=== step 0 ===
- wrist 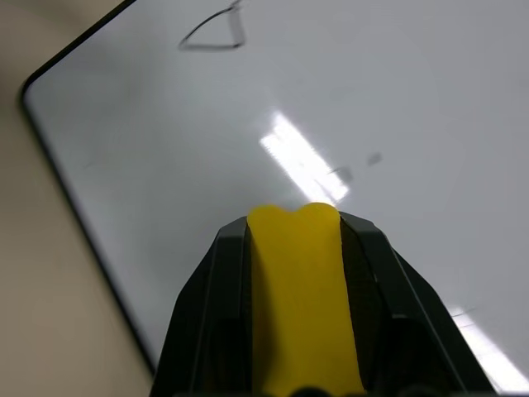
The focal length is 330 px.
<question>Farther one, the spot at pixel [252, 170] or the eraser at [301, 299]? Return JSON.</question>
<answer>{"value": "spot at pixel [252, 170]"}</answer>
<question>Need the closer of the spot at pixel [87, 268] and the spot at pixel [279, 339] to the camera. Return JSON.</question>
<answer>{"value": "spot at pixel [279, 339]"}</answer>
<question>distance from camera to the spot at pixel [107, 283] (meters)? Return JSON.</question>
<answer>{"value_m": 0.133}</answer>
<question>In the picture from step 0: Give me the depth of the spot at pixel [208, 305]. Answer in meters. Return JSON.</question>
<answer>{"value_m": 0.063}</answer>
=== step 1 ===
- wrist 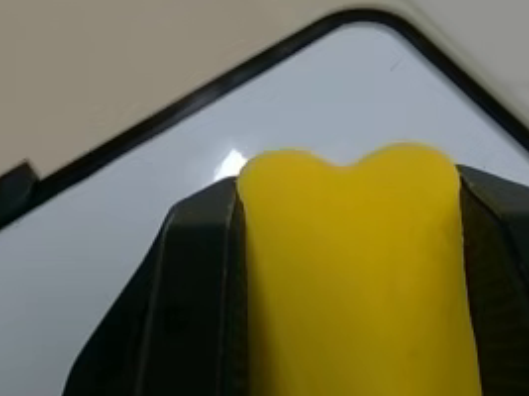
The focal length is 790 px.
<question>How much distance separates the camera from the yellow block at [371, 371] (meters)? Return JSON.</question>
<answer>{"value_m": 0.085}</answer>
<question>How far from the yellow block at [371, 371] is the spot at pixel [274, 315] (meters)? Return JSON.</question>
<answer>{"value_m": 0.012}</answer>
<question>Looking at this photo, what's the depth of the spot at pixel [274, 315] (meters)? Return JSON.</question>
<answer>{"value_m": 0.089}</answer>
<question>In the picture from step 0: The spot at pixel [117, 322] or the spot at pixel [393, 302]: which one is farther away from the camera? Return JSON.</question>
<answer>{"value": "spot at pixel [117, 322]"}</answer>
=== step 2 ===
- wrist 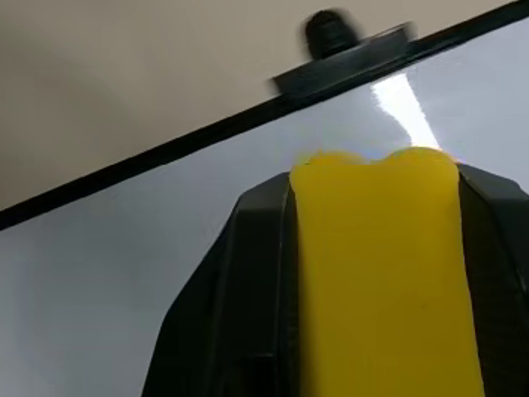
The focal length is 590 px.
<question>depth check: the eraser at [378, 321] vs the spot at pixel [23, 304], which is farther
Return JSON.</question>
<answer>{"value": "spot at pixel [23, 304]"}</answer>
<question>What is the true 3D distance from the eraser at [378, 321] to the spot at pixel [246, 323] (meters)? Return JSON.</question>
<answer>{"value_m": 0.026}</answer>
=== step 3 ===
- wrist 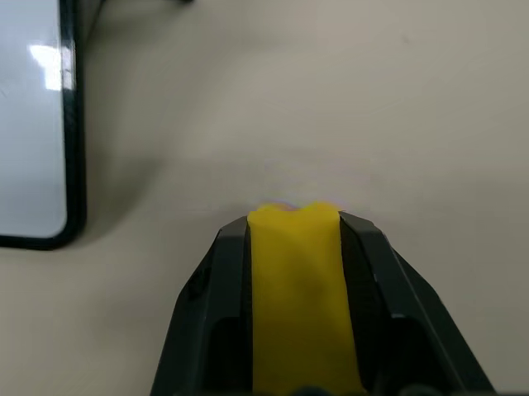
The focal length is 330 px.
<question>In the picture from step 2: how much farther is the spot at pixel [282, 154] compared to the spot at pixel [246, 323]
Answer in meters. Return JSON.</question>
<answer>{"value_m": 0.048}</answer>
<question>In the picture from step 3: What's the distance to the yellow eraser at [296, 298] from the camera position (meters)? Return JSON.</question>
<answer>{"value_m": 0.081}</answer>
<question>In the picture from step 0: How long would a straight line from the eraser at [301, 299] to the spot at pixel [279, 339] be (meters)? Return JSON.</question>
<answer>{"value_m": 0.011}</answer>
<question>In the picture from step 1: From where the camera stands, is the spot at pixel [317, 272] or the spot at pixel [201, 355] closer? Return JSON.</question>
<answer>{"value": "spot at pixel [201, 355]"}</answer>
